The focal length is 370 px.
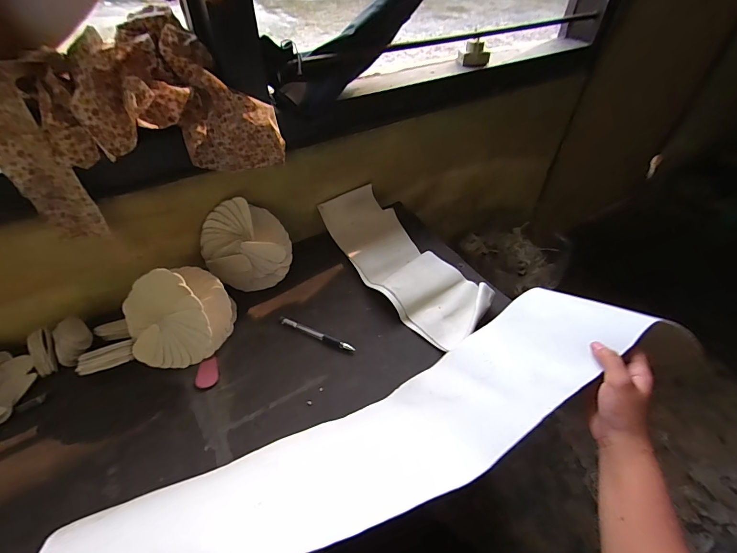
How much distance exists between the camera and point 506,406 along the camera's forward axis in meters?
0.41

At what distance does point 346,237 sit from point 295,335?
0.717 ft

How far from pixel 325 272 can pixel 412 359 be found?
0.732ft

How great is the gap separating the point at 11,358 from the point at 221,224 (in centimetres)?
34.1

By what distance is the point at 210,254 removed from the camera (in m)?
0.60

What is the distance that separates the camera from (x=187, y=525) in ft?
1.11

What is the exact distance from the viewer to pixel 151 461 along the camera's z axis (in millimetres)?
439

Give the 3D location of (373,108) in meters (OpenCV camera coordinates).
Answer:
(0.008, -0.300, 0.655)

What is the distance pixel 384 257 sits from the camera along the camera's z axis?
68.8cm

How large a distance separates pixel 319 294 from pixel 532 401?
1.176ft

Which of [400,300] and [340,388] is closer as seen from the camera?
[340,388]

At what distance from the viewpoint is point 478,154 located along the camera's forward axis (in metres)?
0.87

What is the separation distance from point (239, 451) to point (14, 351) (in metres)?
0.37

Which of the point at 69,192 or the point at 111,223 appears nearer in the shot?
the point at 69,192

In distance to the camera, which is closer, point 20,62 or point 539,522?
point 20,62

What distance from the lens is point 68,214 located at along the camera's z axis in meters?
0.47

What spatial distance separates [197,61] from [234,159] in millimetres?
134

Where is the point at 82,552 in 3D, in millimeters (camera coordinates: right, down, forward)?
(-246, 237, 314)

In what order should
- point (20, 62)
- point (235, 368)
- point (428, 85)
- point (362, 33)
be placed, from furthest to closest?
point (428, 85) > point (362, 33) > point (235, 368) > point (20, 62)

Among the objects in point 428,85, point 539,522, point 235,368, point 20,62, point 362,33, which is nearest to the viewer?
point 20,62

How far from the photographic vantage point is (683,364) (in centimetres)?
103.6

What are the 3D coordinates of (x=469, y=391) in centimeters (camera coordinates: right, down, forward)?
(12.2, 13.9, 44.4)

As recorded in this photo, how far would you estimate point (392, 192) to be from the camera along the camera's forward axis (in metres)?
0.78
